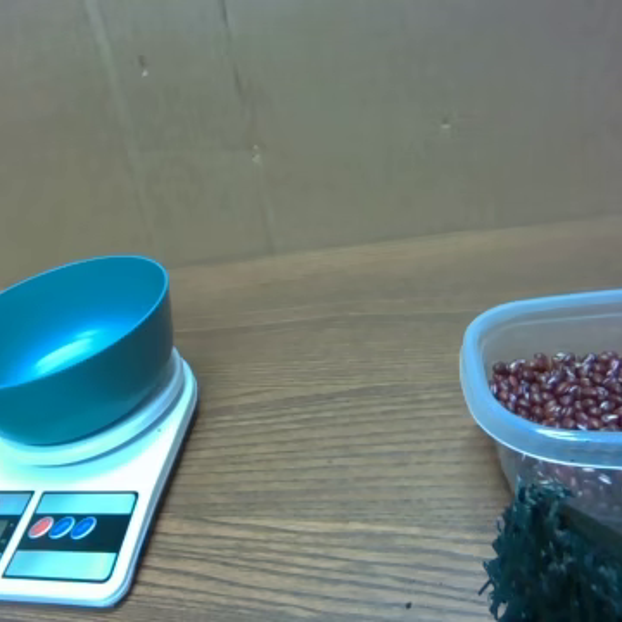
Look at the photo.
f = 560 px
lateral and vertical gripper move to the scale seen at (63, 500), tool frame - left by 10.6 cm / down by 17.8 cm
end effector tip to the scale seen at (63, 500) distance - 28.1 cm
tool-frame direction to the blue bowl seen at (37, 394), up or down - down
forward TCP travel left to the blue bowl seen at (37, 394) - 19.9 cm
